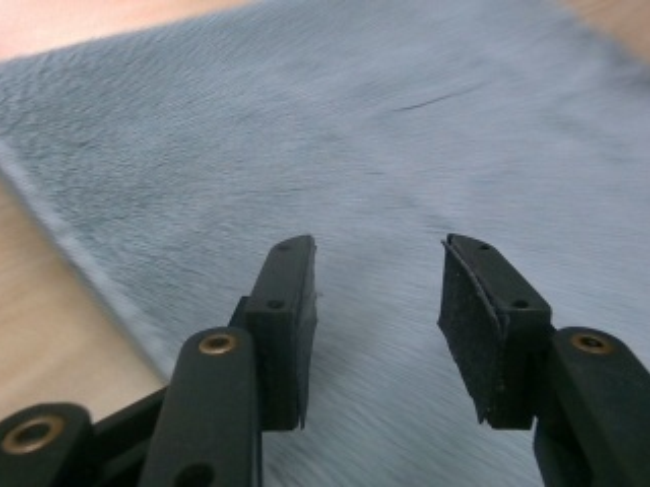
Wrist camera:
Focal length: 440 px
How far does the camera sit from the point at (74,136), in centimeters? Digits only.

16.4

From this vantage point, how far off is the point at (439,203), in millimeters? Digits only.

189

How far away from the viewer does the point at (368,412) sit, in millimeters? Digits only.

133

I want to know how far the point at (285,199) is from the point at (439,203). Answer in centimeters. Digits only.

6.8

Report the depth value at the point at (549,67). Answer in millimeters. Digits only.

277

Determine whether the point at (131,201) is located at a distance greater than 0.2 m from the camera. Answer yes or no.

No

